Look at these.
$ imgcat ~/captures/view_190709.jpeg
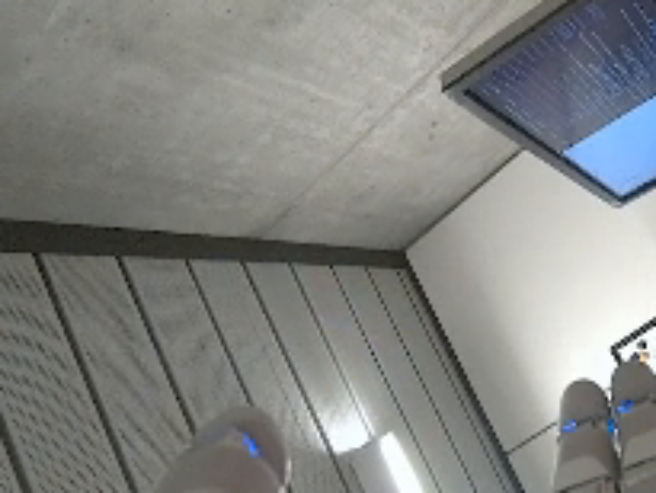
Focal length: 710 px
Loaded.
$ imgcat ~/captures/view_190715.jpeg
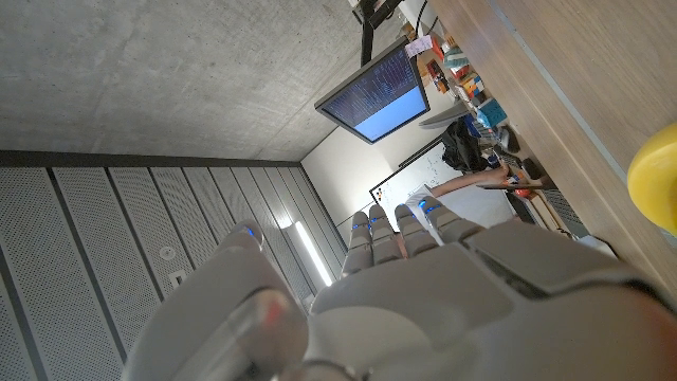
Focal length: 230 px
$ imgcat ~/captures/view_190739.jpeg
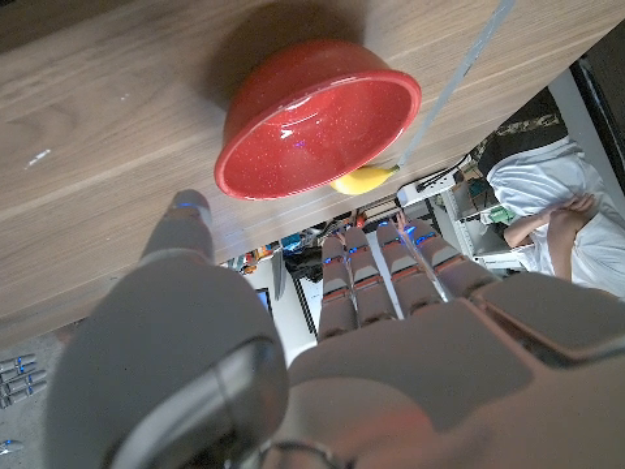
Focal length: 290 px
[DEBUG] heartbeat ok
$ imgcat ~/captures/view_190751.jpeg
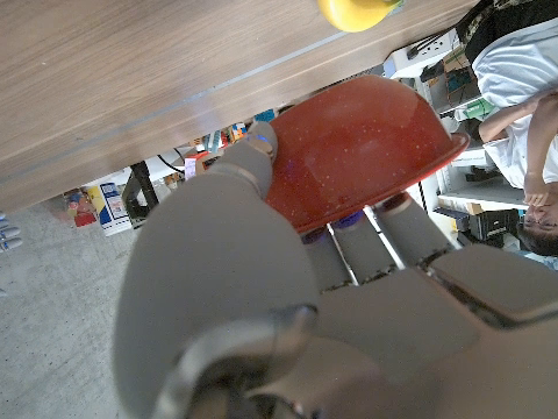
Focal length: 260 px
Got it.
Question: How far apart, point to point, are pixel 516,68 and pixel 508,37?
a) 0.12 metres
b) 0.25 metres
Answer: a

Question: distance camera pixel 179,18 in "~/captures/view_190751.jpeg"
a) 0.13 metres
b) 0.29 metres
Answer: b

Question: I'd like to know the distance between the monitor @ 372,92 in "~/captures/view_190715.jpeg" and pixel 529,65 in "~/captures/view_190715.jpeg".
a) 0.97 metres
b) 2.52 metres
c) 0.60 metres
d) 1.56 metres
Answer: c

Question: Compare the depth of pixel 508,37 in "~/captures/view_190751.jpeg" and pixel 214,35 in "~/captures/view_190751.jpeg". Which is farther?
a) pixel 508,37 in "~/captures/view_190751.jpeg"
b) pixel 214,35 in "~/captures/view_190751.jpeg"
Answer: a

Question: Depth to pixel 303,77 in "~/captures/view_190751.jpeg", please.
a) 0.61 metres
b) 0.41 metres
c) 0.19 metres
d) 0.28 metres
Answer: a

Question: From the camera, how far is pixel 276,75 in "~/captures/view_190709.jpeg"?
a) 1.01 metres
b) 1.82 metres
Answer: b

